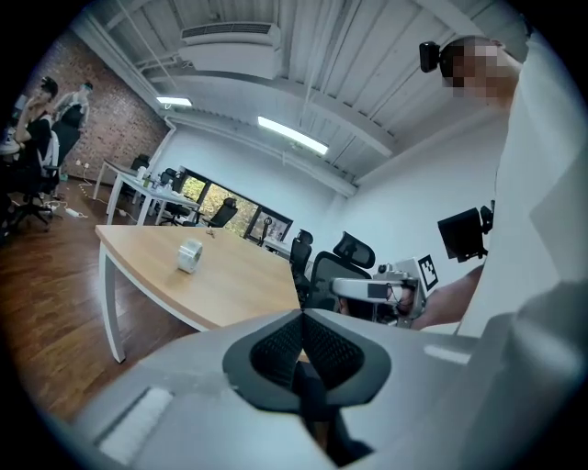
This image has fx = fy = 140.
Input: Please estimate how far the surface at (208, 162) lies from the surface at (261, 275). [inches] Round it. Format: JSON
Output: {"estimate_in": 144}
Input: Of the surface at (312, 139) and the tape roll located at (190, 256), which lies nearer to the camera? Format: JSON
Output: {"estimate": "tape roll located at (190, 256)"}
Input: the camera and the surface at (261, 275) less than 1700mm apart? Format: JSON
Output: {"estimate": true}
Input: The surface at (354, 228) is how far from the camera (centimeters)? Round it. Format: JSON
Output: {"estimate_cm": 207}
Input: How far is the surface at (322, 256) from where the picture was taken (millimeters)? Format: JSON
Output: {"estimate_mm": 754}
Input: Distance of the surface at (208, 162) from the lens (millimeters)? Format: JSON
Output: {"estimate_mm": 2902}
